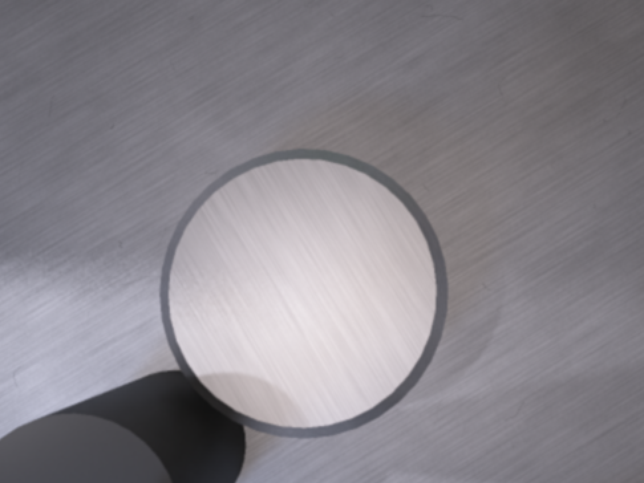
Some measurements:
more distant: the can located at (303, 293) or the cylinder located at (102, 477) - The can
more distant: pixel (375, 1) or pixel (174, 353) - Pixel (375, 1)
more distant: pixel (137, 287) or pixel (189, 266) - Pixel (137, 287)
